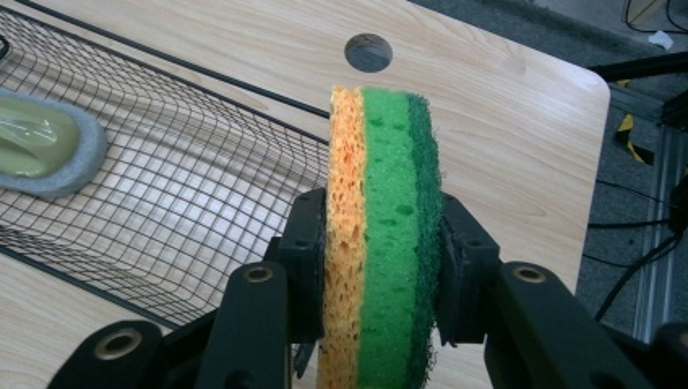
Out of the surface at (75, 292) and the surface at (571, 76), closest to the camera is the surface at (75, 292).
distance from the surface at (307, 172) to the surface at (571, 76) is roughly 29cm
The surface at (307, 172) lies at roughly 31cm from the camera.
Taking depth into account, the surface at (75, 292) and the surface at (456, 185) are 32cm apart.
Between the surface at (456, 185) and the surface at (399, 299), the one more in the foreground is the surface at (399, 299).
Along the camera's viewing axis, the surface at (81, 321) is 26cm out.
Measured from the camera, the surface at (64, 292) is 27cm away.
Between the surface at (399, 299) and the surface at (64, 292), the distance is 31cm.
